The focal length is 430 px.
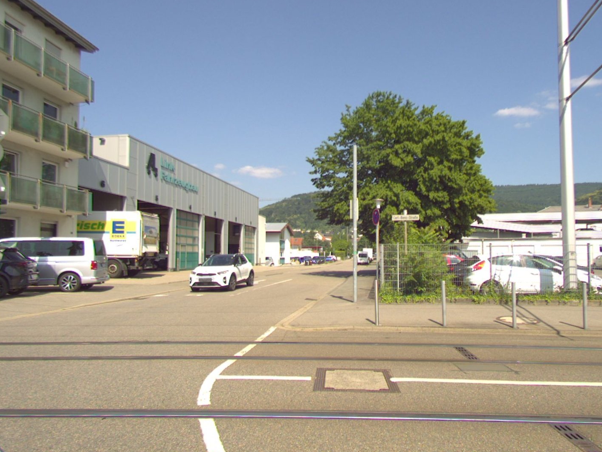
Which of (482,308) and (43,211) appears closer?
(482,308)

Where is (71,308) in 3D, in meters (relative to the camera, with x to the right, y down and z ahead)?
(-6.57, 2.31, 12.52)

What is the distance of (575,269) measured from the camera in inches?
436

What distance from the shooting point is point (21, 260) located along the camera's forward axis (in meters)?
13.5

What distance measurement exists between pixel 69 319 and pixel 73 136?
13018 mm

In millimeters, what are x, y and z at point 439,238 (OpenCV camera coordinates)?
(4972, 429, 15025)

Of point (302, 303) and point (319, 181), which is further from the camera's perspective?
point (319, 181)

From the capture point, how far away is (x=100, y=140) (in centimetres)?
2774

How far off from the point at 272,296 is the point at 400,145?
14.9 meters

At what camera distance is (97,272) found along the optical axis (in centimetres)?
1596

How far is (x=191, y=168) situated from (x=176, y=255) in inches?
289

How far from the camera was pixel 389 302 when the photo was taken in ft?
38.0

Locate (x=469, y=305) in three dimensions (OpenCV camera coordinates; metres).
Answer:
(4.51, 2.07, 11.14)

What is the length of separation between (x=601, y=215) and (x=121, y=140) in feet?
235

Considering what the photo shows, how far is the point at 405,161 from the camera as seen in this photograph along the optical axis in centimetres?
2548

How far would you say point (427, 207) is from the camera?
25.9 m

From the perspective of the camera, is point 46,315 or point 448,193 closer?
point 46,315

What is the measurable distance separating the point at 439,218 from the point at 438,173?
2.85 m

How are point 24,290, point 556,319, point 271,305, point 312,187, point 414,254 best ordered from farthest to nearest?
point 312,187
point 24,290
point 271,305
point 414,254
point 556,319

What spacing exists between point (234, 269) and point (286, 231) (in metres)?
53.8

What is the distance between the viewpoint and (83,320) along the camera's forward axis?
10.2 meters

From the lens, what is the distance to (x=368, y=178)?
3135 cm

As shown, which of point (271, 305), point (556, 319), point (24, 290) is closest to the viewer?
point (556, 319)
